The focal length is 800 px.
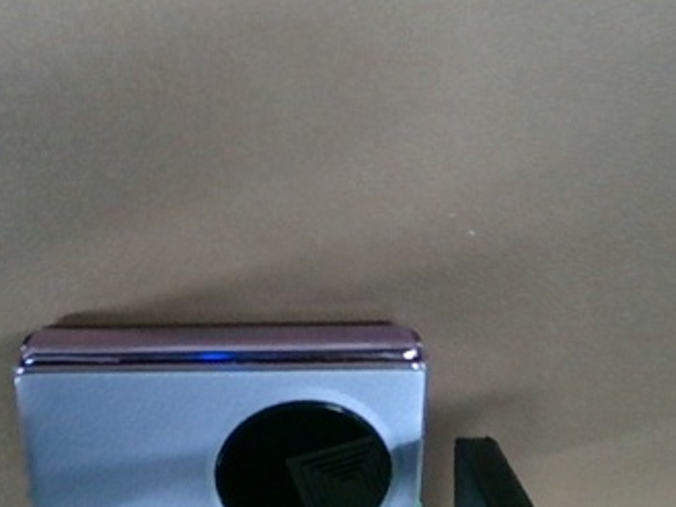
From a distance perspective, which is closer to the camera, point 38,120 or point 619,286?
point 38,120

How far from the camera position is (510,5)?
0.434 feet

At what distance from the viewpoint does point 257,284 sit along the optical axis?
0.148 m

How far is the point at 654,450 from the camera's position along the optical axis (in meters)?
0.171

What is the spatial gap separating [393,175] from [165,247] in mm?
43

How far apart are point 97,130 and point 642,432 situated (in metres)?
0.122

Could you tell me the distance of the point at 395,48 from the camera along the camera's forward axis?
0.133 m

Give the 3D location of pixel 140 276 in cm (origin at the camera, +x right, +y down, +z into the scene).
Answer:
(-3.6, 0.4, 14.5)

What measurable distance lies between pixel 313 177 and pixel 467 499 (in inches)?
2.45

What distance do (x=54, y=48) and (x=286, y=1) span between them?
40mm

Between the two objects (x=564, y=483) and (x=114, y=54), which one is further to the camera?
(x=564, y=483)

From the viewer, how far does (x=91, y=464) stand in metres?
0.142

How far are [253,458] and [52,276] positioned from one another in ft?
0.161

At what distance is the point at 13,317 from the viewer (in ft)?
0.479

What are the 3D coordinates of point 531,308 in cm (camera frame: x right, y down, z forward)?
(3.6, 1.0, 15.6)

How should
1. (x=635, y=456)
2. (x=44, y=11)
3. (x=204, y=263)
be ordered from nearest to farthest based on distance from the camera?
1. (x=44, y=11)
2. (x=204, y=263)
3. (x=635, y=456)

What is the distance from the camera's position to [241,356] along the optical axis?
142 millimetres

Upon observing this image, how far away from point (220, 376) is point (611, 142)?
0.080m

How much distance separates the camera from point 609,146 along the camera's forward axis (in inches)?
5.67

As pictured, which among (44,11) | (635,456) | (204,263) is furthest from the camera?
(635,456)

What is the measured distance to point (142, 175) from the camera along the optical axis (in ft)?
0.452

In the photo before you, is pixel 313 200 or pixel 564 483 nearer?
pixel 313 200

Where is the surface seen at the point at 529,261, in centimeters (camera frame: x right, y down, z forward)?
(3.5, 0.1, 15.2)
